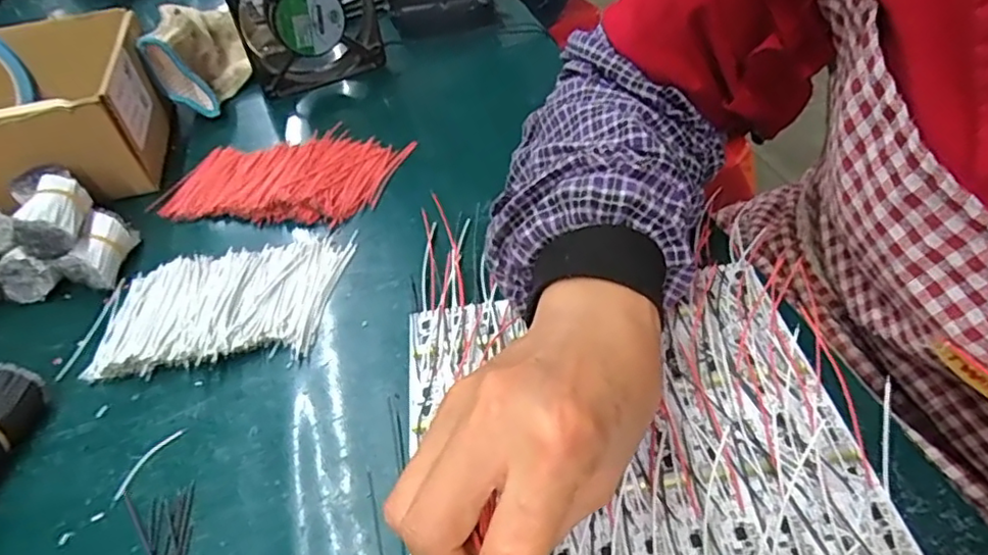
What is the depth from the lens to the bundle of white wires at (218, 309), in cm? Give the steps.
Opposite edges: (80, 376), (355, 235)
True size parallel to the image plane ~ 18.9 cm
Size in the image = sqrt((355 - 80)**2 + (376 - 235)**2) = 309 px
Focal length ~ 610 px
Depth = focal length * true size / size in the image = 610 * 18.9 / 309 = 37.3 cm
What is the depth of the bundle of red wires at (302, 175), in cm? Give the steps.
Opposite edges: (158, 213), (416, 142)
True size parallel to the image plane ~ 20.3 cm
Size in the image = sqrt((416 - 158)**2 + (213 - 142)**2) = 268 px
Depth = focal length * true size / size in the image = 610 * 20.3 / 268 = 46.2 cm
